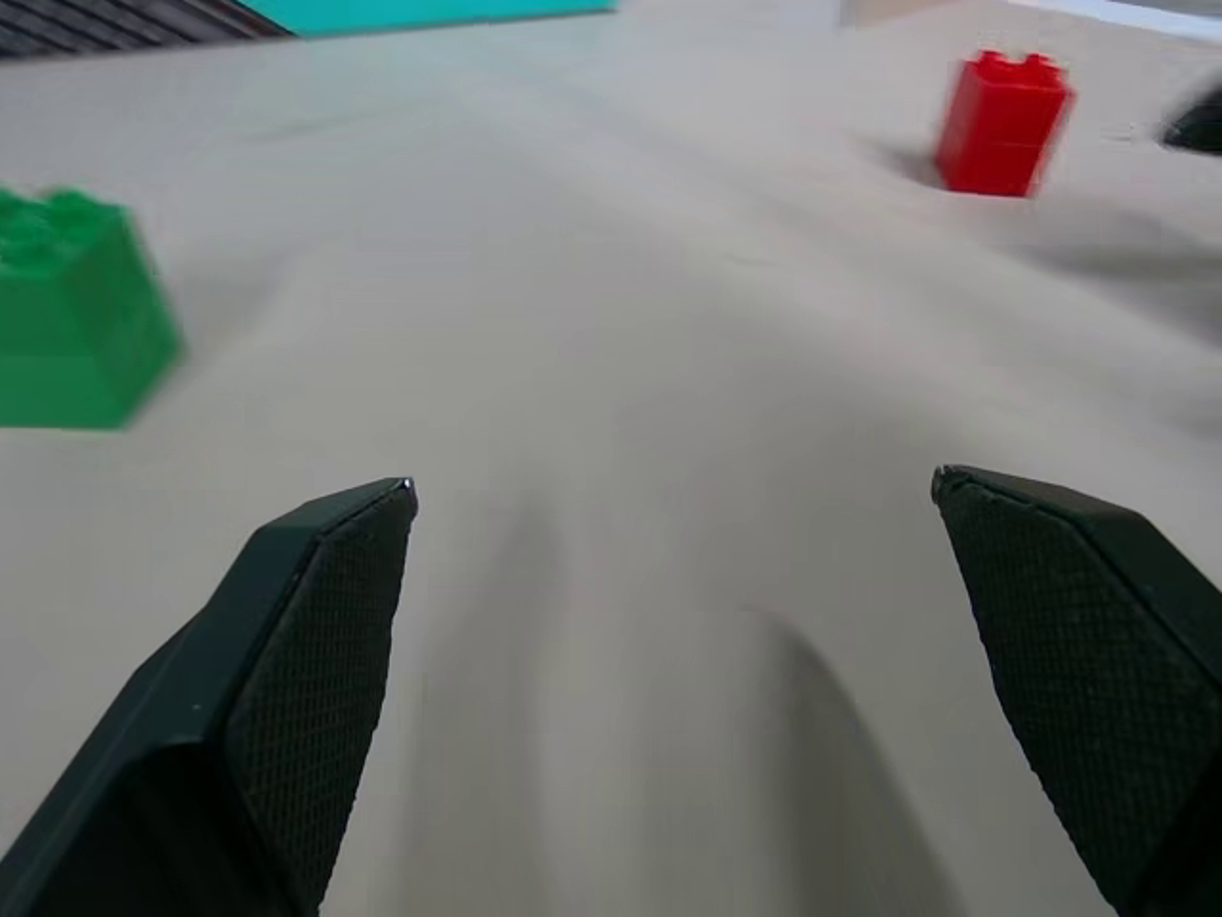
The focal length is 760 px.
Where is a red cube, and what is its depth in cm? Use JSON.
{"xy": [1007, 104], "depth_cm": 25.4}
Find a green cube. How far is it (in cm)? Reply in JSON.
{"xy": [86, 325], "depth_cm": 14.2}
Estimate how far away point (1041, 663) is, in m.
0.078
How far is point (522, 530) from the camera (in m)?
0.134
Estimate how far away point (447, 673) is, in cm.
11.2
